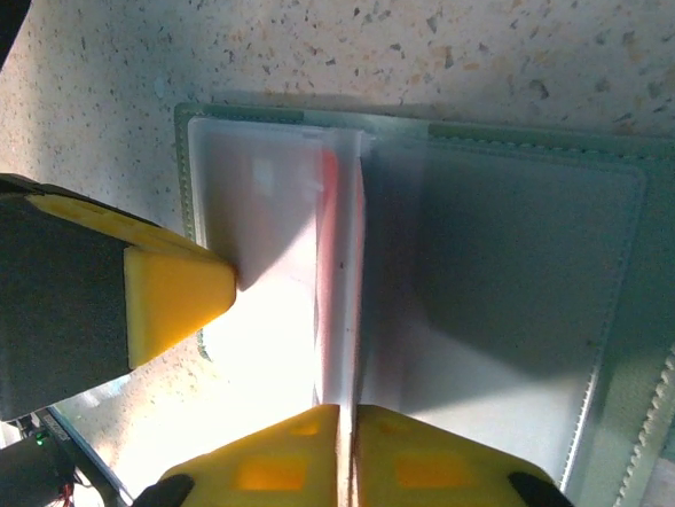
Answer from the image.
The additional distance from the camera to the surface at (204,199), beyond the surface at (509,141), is 7.1 centimeters.
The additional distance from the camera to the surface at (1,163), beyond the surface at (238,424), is 13.1 centimeters.
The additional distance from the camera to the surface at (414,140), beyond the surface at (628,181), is 2.6 centimeters.
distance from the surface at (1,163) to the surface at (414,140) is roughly 34.9 centimeters
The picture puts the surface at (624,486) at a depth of 9.7 centimeters.
